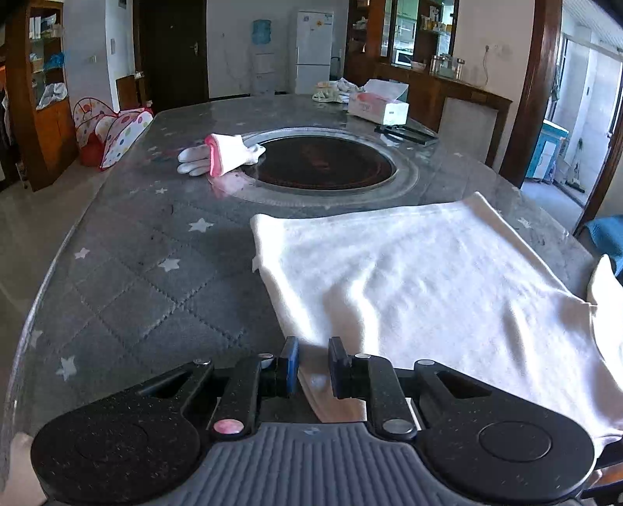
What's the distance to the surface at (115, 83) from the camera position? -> 2246 millimeters
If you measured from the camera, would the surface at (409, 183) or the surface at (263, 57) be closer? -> The surface at (409, 183)
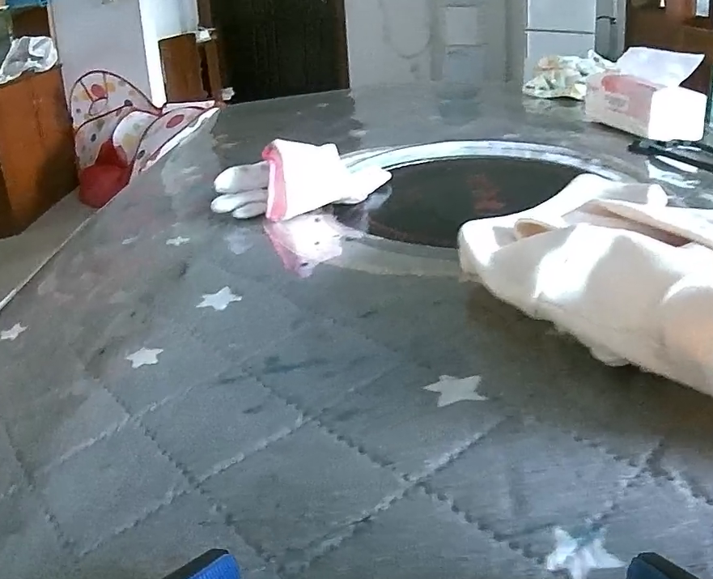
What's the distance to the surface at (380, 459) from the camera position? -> 199 millimeters
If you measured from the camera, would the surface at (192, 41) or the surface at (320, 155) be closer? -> The surface at (320, 155)
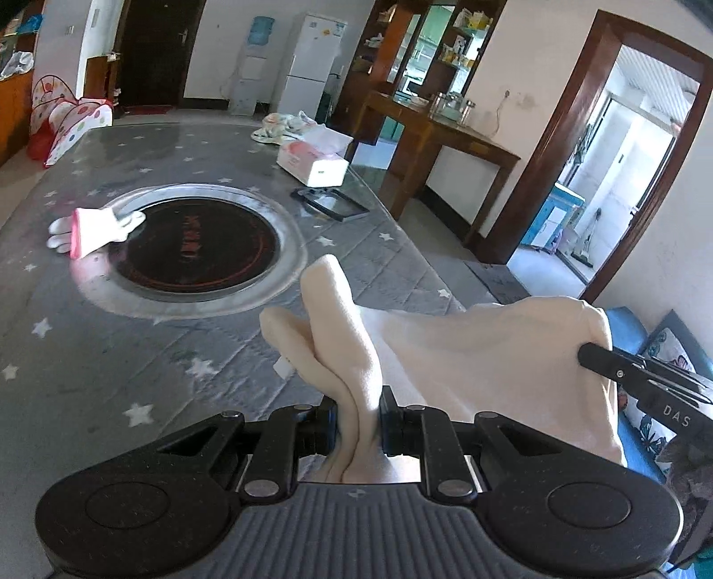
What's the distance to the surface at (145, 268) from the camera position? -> 315 millimeters
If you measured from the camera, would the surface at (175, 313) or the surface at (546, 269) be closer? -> The surface at (175, 313)
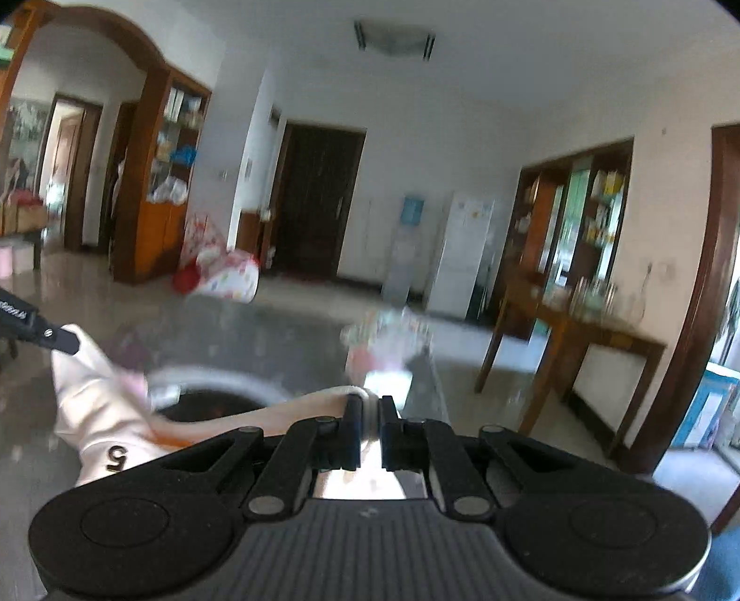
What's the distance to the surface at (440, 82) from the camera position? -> 3510 millimeters
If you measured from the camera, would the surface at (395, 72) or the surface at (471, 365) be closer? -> The surface at (471, 365)
